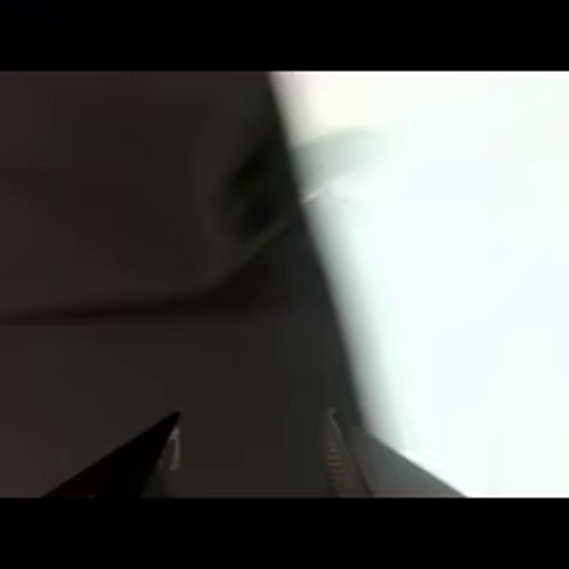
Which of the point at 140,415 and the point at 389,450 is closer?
the point at 389,450

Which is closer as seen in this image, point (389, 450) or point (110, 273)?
point (389, 450)

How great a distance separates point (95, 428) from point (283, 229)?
18.0 cm

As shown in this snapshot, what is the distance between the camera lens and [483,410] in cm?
23.3

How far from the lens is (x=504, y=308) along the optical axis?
0.214 m

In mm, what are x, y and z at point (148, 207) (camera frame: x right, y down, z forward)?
(-44, -49, 263)

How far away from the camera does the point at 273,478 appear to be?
30.0cm

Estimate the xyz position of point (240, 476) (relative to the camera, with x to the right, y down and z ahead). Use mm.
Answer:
(-4, 85, 310)

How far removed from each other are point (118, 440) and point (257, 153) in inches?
7.62

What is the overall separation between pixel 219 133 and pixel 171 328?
0.100 meters

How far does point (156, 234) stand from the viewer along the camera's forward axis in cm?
26.8

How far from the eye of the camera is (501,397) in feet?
0.749

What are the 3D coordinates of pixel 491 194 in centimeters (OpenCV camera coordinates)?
(8.4, -4.2, 20.1)

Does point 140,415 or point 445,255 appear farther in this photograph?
point 140,415

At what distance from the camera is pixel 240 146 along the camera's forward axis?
0.232m

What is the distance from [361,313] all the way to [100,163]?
0.135 m

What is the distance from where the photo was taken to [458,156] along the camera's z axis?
0.658ft

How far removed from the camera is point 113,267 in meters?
0.287

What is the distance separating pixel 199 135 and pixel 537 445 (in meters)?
0.183

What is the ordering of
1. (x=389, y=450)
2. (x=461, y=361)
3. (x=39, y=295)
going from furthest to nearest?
(x=39, y=295) > (x=461, y=361) > (x=389, y=450)

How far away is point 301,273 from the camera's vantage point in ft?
0.801

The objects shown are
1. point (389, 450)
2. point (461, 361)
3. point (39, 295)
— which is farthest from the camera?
point (39, 295)

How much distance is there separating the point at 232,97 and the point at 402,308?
106mm
